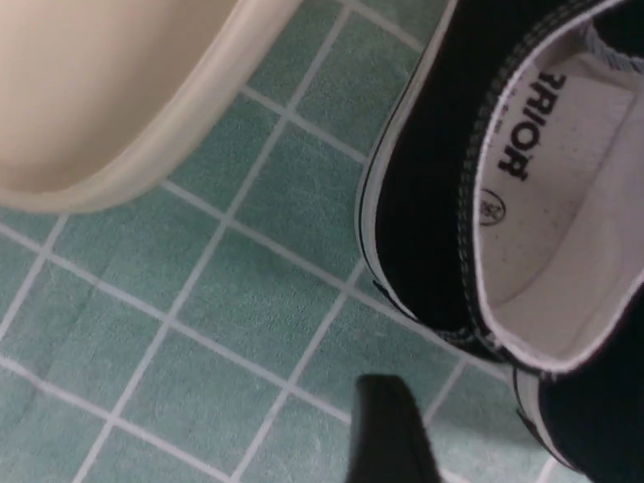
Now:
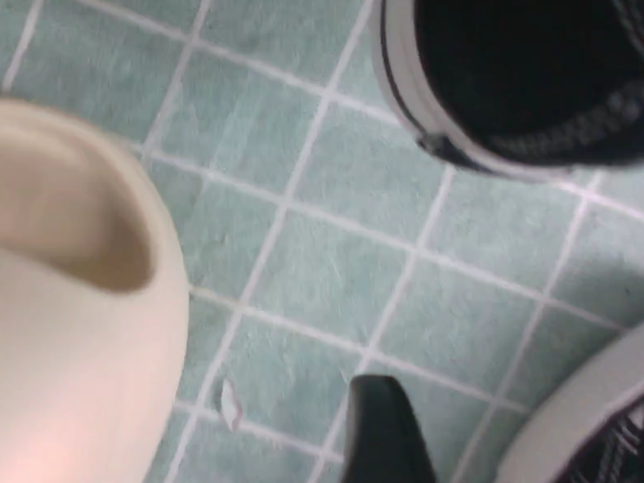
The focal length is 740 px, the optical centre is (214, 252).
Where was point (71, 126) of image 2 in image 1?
out of view
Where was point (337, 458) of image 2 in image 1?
out of view
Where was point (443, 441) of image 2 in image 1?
out of view
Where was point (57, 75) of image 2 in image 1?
out of view
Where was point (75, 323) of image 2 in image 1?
out of view
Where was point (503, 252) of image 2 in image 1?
out of view
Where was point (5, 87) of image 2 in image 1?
out of view
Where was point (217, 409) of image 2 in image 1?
out of view
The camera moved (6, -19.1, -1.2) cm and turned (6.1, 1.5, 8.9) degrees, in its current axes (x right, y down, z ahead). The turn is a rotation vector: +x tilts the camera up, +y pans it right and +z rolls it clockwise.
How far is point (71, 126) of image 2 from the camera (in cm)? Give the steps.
Same point in image 1: out of view, so can't triangulate
Estimated depth ≈ 21.2 cm
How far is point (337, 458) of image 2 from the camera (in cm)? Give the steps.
Same point in image 1: out of view, so can't triangulate
Estimated depth ≈ 25.2 cm
